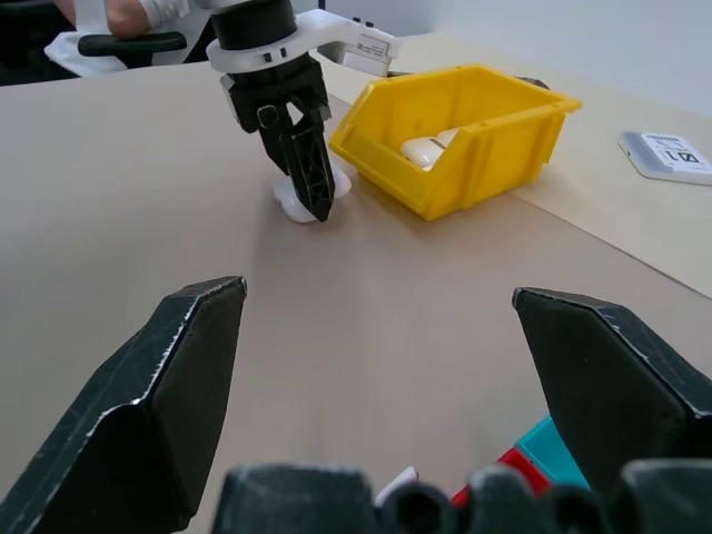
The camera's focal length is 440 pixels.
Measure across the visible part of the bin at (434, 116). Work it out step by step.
Actual span ≈ 16.6 cm
Endpoints: (379, 81), (533, 180)
Span in the image = √((533 - 379)² + (180 - 81)²) = 183 px
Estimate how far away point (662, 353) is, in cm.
6.4
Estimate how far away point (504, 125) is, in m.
0.32
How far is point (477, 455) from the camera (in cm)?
19.8
